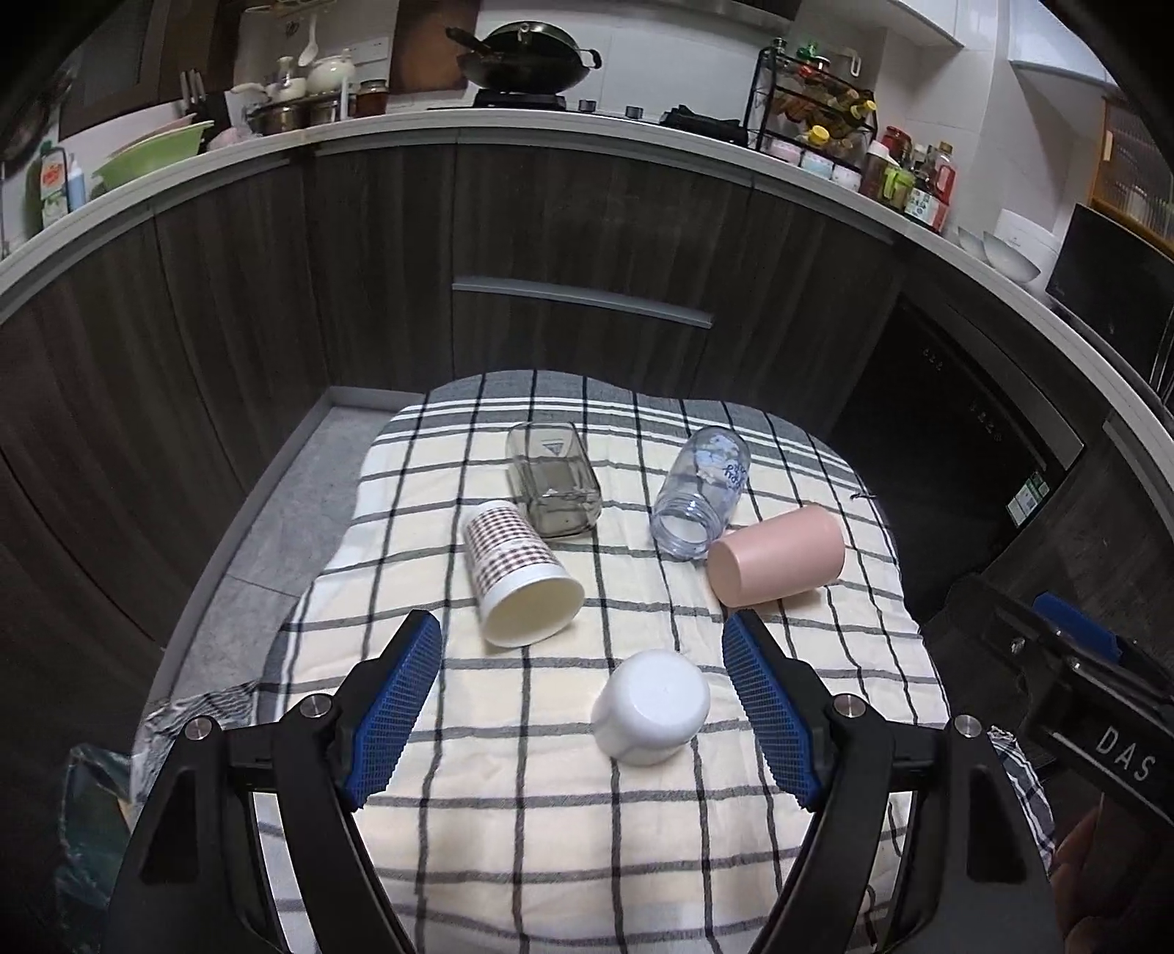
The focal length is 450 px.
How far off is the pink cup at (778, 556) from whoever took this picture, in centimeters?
33.4 cm
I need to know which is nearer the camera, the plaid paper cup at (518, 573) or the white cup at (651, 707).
the white cup
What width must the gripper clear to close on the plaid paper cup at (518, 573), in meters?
0.063 m
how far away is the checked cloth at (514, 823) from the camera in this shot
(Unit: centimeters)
22.7 cm
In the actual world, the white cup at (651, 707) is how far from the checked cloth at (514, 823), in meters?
0.117 m
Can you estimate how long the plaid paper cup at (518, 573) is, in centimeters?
10.6 cm
